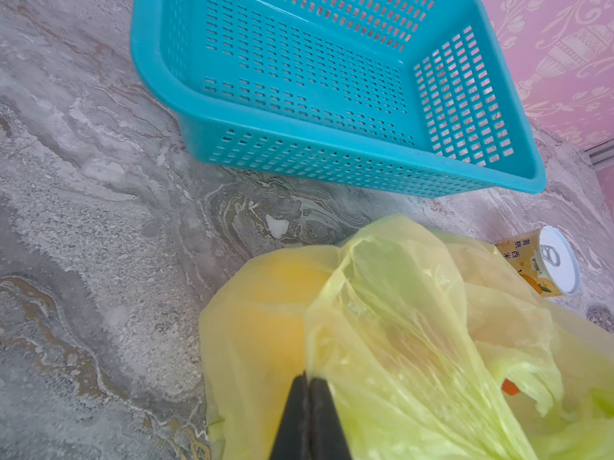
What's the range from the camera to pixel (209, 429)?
Around 19.4 centimetres.
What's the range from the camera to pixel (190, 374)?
Around 20.4 centimetres.
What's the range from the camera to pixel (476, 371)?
Around 10.8 centimetres.
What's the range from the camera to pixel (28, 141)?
Around 19.8 centimetres.
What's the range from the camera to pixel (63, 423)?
Around 17.1 centimetres.
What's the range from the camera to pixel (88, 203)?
Around 20.4 centimetres.
